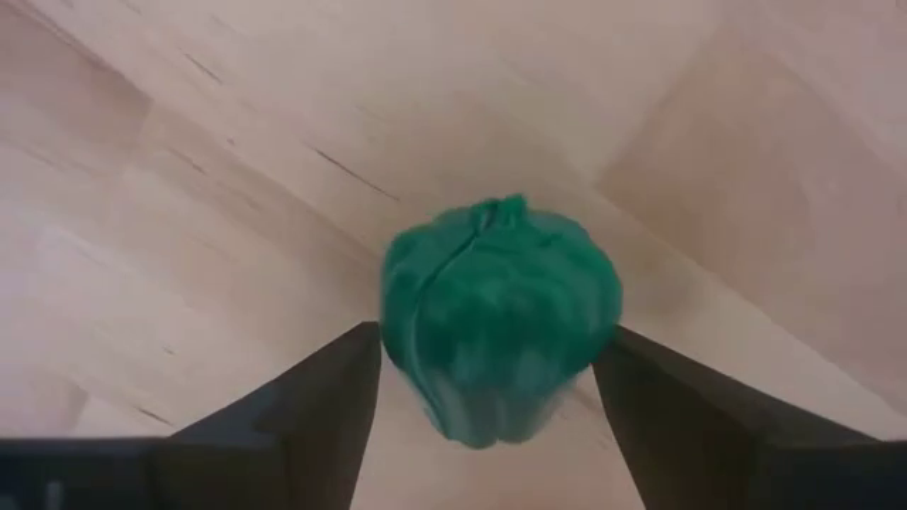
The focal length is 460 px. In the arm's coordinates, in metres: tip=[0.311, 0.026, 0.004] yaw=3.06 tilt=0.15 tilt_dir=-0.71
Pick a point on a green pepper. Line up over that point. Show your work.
Green pepper: pixel (499, 325)
Going straight down, the gripper lands at: (494, 336)
Error right in the picture ≈ 0.001 m
Error up in the picture ≈ 0.012 m
Picture right, in the arm's axes = (cos(yaw), sin(yaw)) = (cos(3.06), sin(3.06)) = (-0.997, 0.082)
Picture up, in the arm's axes = (-sin(yaw), cos(yaw)) = (-0.082, -0.997)
Move = error right × picture right + error up × picture up = 0.001 × (-0.997, 0.082) + 0.012 × (-0.082, -0.997) = (-0.002, -0.012) m
Target = tip + move = (0.311, 0.026) + (-0.002, -0.012) = (0.309, 0.014) m
Distance to move = √((-0.002)² + (-0.012)²) = 0.012 m
Lined up before the move (within 0.02 m)? 0.012 < 0.02, so yes
